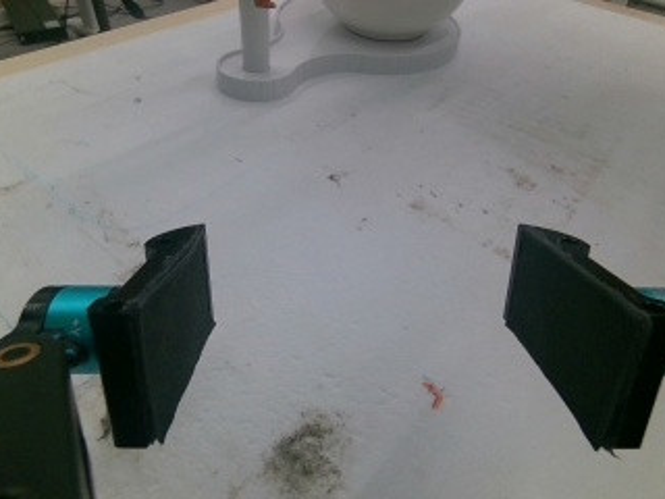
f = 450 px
- Need the closer of pixel column 165, row 385 and pixel column 90, row 86 to the camera.
- pixel column 165, row 385
- Need the closer of pixel column 32, row 80 and pixel column 123, row 206 to the camera.
- pixel column 123, row 206
- Need the closer of pixel column 181, row 277 and pixel column 441, row 292 to the camera.
- pixel column 181, row 277
- From the viewpoint of this shot, is pixel column 77, row 225 under 10 centimeters away?
- no
